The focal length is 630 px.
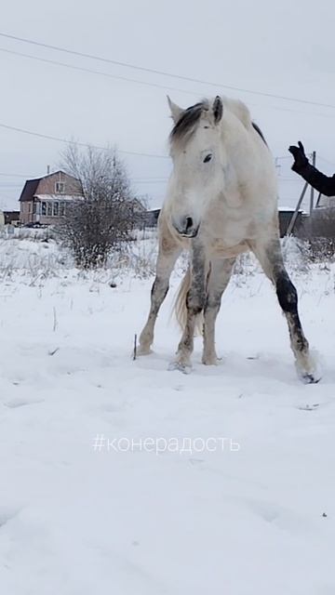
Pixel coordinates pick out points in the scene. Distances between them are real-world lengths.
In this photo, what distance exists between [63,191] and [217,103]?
20.3 meters

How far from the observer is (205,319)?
5879 millimetres

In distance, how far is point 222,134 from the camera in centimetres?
493

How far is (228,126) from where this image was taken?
16.5 ft

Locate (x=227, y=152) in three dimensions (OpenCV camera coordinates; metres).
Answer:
(0.48, -1.16, 4.99)

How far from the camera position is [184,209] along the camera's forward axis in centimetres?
446

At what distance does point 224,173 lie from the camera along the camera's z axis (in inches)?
196

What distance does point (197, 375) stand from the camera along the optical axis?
4.74 metres

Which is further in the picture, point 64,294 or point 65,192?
point 65,192

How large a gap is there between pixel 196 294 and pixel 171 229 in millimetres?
714

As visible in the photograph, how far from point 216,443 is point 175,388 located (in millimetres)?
1206

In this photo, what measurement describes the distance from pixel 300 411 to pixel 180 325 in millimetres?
2829

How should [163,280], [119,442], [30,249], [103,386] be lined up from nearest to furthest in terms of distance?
[119,442], [103,386], [163,280], [30,249]

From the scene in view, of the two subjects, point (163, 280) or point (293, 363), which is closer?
point (293, 363)

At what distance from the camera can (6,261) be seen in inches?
682

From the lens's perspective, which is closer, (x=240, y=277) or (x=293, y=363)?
(x=293, y=363)

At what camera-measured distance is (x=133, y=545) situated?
6.29 feet

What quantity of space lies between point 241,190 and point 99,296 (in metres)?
5.62

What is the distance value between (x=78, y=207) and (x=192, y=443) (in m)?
17.5

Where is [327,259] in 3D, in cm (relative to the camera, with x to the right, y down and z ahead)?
(517, -122, 2034)

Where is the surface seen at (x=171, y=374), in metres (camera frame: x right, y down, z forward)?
(0.03, 0.57, 4.64)

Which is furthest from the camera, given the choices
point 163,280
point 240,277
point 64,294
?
point 240,277

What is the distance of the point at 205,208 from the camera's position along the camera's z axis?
15.3ft
